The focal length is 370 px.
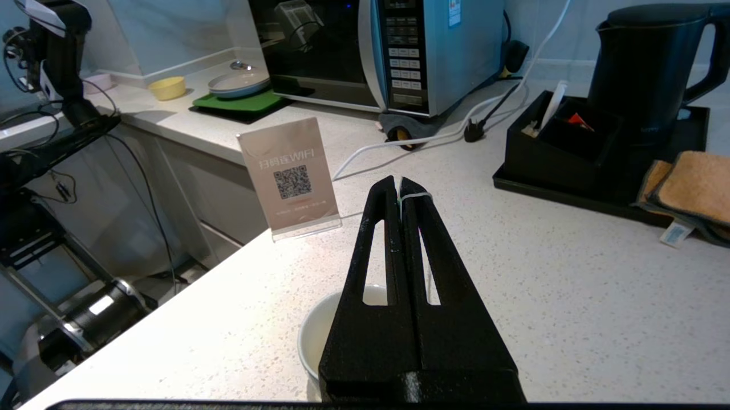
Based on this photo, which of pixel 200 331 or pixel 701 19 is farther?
pixel 701 19

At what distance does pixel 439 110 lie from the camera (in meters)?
0.722

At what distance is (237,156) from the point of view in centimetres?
80.7

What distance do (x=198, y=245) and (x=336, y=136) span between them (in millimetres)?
996

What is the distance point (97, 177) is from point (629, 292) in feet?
5.158

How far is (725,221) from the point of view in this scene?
0.394 metres

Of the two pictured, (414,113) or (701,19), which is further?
(414,113)

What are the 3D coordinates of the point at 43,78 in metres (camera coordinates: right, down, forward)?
(-0.898, -0.371, 1.015)

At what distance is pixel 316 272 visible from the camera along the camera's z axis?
461mm

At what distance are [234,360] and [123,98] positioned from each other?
1.288 metres

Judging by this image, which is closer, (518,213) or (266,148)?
(266,148)

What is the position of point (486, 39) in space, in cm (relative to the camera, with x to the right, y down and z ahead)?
(25.9, -37.2, 78.9)

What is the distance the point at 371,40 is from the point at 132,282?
1251mm

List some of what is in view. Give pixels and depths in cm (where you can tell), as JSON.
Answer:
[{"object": "thin white string", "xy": [416, 195]}, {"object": "black tray", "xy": [576, 197], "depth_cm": 47.9}, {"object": "standing card", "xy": [290, 176], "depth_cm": 48.7}, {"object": "kettle", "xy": [647, 62], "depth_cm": 51.7}]

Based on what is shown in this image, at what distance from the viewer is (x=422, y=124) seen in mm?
716

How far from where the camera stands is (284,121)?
89.0 cm

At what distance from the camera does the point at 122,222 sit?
4.719 ft

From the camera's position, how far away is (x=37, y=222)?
3.123 feet
